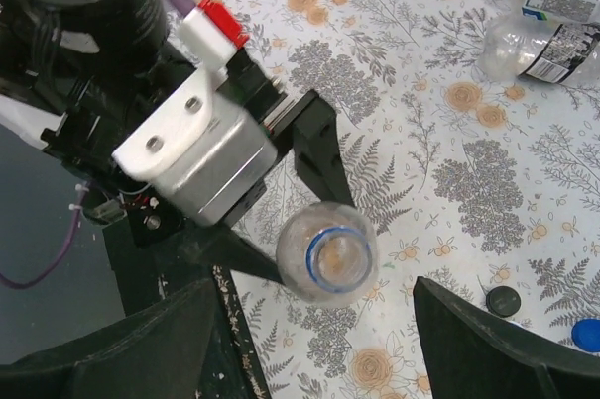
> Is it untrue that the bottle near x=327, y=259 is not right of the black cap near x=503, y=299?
no
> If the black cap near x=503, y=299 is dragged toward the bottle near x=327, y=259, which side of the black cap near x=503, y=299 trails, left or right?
right
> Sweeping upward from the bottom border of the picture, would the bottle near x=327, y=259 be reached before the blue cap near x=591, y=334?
no
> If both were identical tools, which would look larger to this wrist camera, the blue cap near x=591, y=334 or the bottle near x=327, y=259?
the bottle
